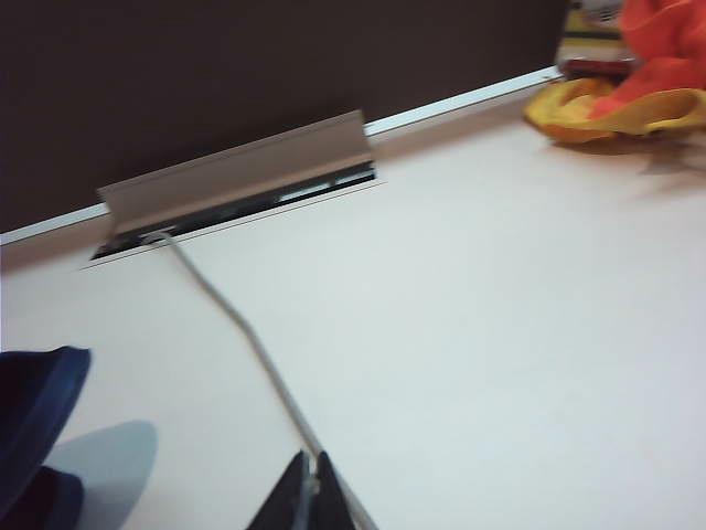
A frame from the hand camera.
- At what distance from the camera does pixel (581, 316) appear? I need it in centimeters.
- 34.1 centimeters
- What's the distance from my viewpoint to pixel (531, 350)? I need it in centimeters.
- 33.1 centimeters
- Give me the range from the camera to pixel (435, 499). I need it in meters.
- 0.269 meters
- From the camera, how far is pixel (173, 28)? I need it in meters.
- 0.581 meters
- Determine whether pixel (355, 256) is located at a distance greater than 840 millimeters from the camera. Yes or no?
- no
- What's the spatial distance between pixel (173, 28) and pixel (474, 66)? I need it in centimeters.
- 36.2 centimeters
